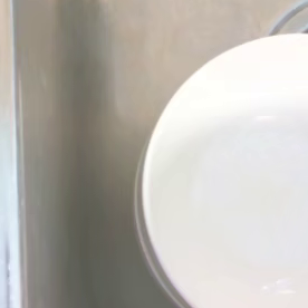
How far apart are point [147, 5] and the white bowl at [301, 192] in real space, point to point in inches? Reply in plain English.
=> The distance is about 6.1 in.
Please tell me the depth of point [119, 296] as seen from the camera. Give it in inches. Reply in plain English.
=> About 15.9 in.
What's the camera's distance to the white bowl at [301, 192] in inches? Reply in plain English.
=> Approximately 13.5 in.
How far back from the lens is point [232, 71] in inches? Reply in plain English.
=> That's 13.1 in.
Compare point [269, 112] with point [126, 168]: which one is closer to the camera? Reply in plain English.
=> Point [269, 112] is closer to the camera.
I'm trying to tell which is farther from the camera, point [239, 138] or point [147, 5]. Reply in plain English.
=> Point [147, 5] lies farther out.
